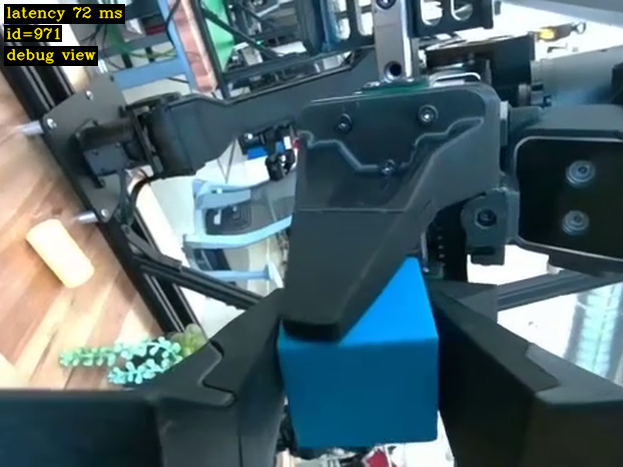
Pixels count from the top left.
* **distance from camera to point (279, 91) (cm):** 47
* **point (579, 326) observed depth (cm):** 304
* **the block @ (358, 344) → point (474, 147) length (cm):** 7
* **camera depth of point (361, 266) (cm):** 9
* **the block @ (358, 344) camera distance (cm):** 8
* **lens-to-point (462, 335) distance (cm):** 8
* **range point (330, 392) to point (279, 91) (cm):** 43
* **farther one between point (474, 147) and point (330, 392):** point (474, 147)
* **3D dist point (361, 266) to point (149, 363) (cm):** 43
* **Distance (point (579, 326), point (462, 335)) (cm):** 361
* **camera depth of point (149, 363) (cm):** 45
